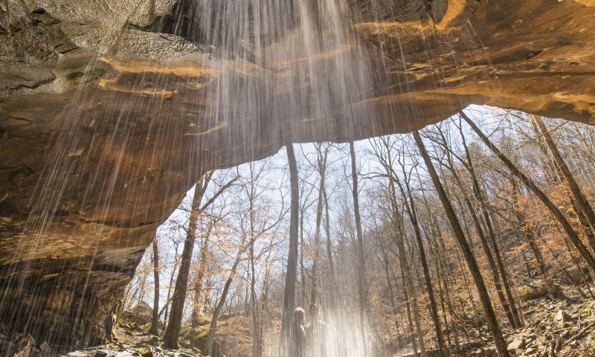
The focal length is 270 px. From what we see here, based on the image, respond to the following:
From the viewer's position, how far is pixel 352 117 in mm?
5938

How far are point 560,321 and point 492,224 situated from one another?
19.1 m

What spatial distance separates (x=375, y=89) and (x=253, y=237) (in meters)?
11.6

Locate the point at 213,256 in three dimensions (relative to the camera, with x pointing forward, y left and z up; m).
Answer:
(13.95, 4.30, -4.00)

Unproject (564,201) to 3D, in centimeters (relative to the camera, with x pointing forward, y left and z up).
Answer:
(1020, -1002, -88)

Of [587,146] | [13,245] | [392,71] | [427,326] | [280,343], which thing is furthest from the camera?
[427,326]

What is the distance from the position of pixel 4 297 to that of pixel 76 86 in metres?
5.31

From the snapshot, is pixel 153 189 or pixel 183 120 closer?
pixel 183 120

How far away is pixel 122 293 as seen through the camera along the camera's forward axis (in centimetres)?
902

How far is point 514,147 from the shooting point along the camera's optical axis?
7.37m

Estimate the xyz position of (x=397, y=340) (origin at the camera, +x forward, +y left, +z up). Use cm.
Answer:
(2009, -741, -1198)

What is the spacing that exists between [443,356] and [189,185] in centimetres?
942

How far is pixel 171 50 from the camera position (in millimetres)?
3883

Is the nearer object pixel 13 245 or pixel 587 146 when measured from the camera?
pixel 13 245

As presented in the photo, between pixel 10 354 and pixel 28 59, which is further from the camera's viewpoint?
pixel 10 354

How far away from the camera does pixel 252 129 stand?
5.89m

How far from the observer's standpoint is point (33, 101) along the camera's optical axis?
4094mm

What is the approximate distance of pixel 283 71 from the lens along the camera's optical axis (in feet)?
15.2

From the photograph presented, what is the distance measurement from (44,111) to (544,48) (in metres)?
7.79

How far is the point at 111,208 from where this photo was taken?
6.00 m

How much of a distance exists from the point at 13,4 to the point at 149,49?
1338 millimetres

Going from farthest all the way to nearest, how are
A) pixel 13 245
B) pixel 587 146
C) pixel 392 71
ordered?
pixel 587 146
pixel 13 245
pixel 392 71

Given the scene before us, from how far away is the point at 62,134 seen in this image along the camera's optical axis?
4.68 metres
